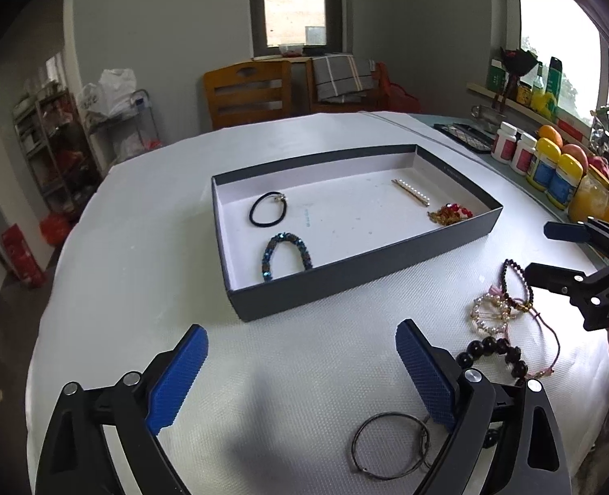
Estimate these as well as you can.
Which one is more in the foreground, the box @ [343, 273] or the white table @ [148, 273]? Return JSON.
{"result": "box"}
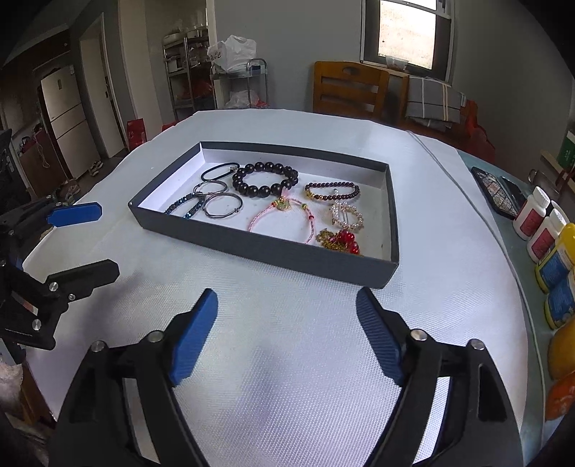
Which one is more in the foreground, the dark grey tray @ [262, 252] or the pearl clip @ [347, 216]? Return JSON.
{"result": "dark grey tray"}
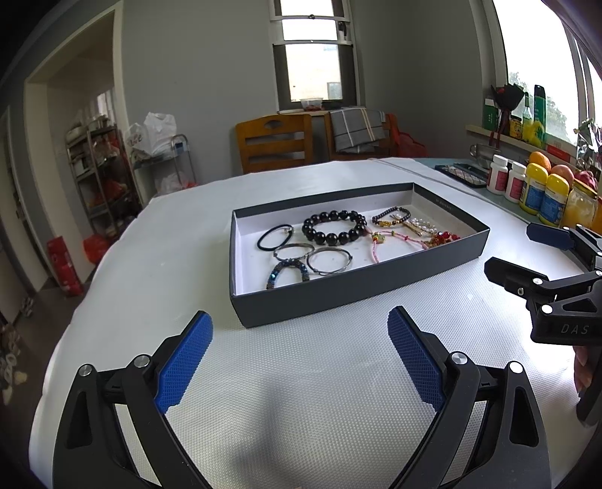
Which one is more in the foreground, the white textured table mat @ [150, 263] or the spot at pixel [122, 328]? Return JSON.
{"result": "spot at pixel [122, 328]"}
